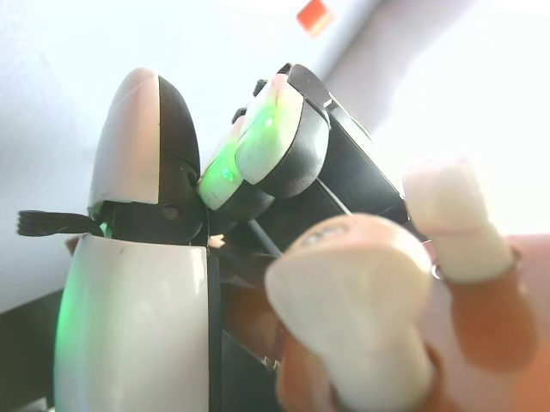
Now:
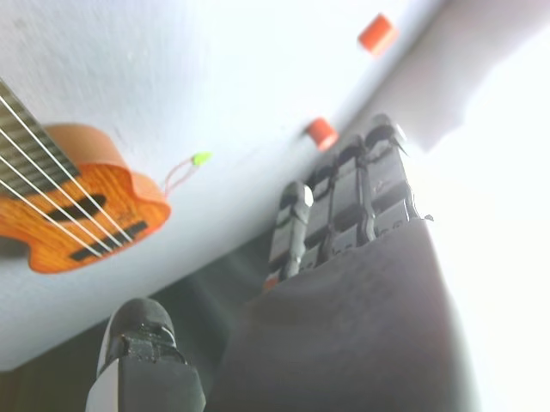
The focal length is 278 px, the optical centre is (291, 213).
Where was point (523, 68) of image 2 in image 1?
[440, 66]
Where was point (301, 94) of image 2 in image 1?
[243, 67]
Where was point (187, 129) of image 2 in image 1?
[121, 75]
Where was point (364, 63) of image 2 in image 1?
[306, 49]
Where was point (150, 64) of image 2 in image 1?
out of view
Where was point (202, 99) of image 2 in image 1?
[136, 44]
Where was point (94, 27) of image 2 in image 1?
out of view
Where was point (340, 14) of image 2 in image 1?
out of view
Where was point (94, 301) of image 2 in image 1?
[16, 275]
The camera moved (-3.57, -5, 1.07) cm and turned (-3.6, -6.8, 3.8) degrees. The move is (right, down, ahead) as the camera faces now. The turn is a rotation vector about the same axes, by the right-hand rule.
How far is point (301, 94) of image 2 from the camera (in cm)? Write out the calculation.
Same point in image 1: (243, 67)
Lens distortion: small
Corrected for the turn = (243, 67) rotated by (3.6, 6.8, -3.8) degrees = (265, 49)
Disparity in y = 49 − 94 = -45 px
Pixels from centre = 49 − 213 = -164 px
Depth = (focal length × move down − pixels from centre × move ahead) ÷ disparity = (278 × (-5) − (-164) × 1.07) ÷ (-45) = (-1390 − (-175.48)) ÷ (-45) = -1214.52 ÷ (-45) = 27.0 cm
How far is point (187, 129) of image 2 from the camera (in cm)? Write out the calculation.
Same point in image 1: (121, 75)
Lens distortion: small
Corrected for the turn = (121, 75) rotated by (3.6, 6.8, -3.8) degrees = (150, 73)
Disparity in y = 73 − 129 = -56 px
Pixels from centre = 73 − 213 = -140 px
Depth = (focal length × move down − pixels from centre × move ahead) ÷ disparity = (278 × (-5) − (-140) × 1.07) ÷ (-56) = (-1390 − (-149.8)) ÷ (-56) = -1240.2 ÷ (-56) = 22.1 cm
